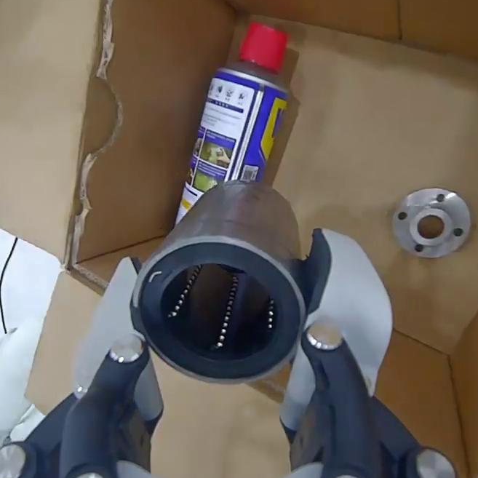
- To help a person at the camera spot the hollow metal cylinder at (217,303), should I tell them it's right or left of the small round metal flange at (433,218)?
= left
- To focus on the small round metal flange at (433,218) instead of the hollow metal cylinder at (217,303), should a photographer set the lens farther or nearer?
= farther
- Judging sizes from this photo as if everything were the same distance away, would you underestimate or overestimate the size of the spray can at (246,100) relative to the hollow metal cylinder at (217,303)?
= underestimate
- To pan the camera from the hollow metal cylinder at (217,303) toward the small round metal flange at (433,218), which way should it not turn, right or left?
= left
